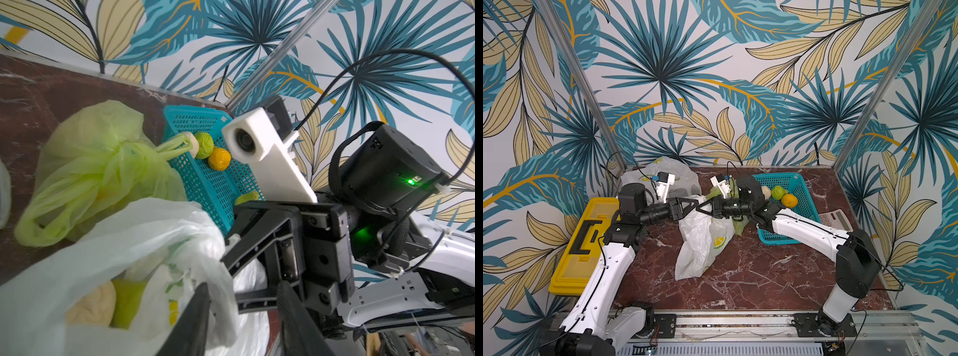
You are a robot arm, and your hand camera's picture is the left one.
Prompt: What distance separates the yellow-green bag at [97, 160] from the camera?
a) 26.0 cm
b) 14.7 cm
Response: a

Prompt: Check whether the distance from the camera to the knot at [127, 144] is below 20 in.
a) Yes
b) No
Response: a

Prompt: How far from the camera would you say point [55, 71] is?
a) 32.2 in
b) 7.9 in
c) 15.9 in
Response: c

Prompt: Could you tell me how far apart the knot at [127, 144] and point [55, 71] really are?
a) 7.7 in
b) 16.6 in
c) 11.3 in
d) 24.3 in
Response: c

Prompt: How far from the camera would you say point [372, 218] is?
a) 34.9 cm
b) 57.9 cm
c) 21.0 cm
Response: c

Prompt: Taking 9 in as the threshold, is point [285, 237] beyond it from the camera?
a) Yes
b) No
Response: b

